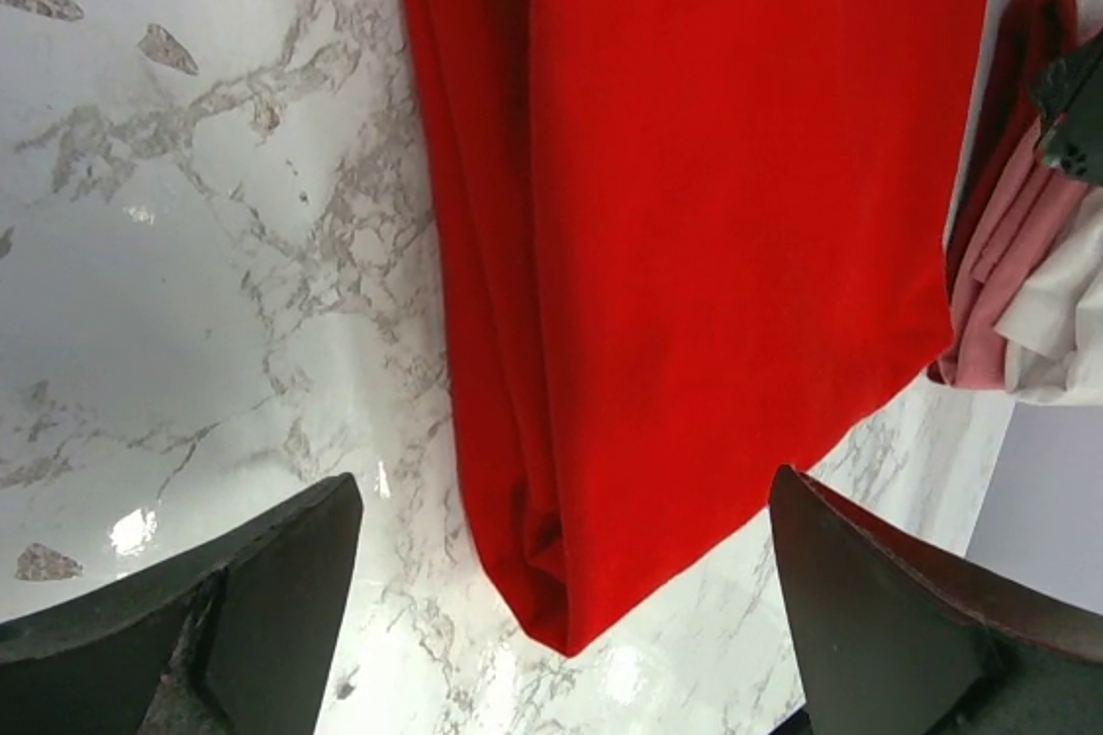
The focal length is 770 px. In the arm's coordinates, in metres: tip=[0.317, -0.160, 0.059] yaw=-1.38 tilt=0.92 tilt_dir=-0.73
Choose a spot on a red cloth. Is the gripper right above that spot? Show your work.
Red cloth: pixel (696, 126)
Spot straight below the gripper: (406, 420)
Offset right in the picture ≈ 0.049 m
Offset up in the picture ≈ 0.066 m
Picture right, in the arm's axes = (cos(yaw), sin(yaw)) = (cos(-1.38), sin(-1.38)) = (0.190, -0.982)
Picture up, in the arm's axes = (-sin(yaw), cos(yaw)) = (0.982, 0.190)
Move = offset right * picture right + offset up * picture up = 0.049 * (0.190, -0.982) + 0.066 * (0.982, 0.190) = (0.074, -0.036) m
New position = tip + move = (0.317, -0.160) + (0.074, -0.036) = (0.391, -0.196) m
Distance to move = sqrt(0.074^2 + (-0.036)^2) = 0.082 m
Lined up (within 0.02 m)? 0.082 >= 0.02, so no
